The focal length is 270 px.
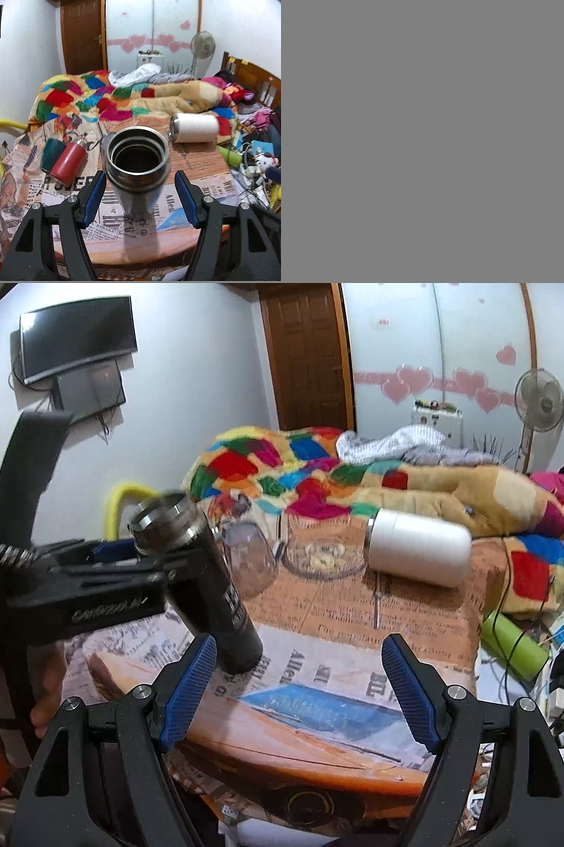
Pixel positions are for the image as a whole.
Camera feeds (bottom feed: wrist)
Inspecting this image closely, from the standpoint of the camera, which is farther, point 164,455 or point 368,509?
point 164,455

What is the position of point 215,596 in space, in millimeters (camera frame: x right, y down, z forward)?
(-55, 26, 216)

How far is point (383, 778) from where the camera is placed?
0.174 meters

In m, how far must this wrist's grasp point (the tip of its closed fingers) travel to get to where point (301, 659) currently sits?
0.177

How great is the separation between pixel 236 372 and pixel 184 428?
923mm

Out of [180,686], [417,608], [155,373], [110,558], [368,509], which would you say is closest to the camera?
[180,686]

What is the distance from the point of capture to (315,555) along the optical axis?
417mm

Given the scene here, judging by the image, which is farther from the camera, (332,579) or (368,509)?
(368,509)

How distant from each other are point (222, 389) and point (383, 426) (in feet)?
4.474

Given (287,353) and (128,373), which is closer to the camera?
(128,373)

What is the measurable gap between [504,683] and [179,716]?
529 millimetres

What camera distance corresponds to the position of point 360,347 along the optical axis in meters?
1.457

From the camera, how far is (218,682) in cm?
28.6

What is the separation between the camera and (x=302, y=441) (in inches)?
40.27

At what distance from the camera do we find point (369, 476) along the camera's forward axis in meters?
0.757

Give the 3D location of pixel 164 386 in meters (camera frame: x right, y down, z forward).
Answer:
(-0.782, -1.158, 1.343)

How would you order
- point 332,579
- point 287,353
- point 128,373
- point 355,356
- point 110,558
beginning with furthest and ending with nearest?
point 287,353
point 355,356
point 128,373
point 332,579
point 110,558

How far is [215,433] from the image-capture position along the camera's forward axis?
194.2 cm

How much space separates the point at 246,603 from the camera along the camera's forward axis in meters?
0.372

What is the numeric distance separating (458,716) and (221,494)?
0.784 meters

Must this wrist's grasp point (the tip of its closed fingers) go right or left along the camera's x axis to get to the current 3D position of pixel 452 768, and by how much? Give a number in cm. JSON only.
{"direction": "right", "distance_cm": 3.6}

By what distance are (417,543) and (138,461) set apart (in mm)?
1579

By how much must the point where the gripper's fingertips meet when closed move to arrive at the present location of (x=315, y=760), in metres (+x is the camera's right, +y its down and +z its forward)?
(0.021, 0.145, 0.075)

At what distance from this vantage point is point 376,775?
178 millimetres

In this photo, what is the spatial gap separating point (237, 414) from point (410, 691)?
2.565 m

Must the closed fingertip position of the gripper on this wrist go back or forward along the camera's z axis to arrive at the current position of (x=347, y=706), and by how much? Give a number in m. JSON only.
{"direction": "forward", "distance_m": 0.111}

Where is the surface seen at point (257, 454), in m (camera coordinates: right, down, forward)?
(-0.092, -0.398, 0.904)
